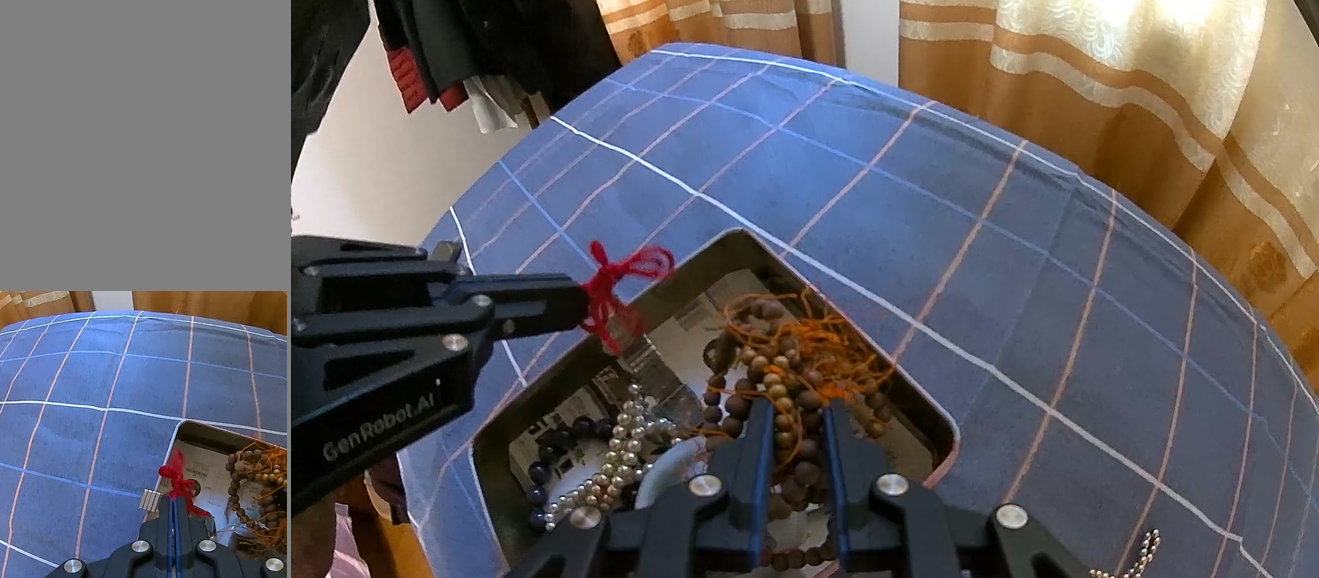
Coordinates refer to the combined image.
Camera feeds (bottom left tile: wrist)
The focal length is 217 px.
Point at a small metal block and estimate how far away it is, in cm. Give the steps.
Position in the image: (151, 500)
Edges: (147, 511), (152, 490)
Span in the image = sqrt((152 - 147)**2 + (511 - 490)**2) = 22 px
Actual span ~ 1.7 cm
Depth = focal length * actual span / span in the image = 217 * 1.7 / 22 = 16.8 cm
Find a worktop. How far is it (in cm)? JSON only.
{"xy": [97, 415], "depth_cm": 24.3}
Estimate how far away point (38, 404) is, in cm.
24.9
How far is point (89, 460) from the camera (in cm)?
22.1
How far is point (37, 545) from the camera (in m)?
0.181
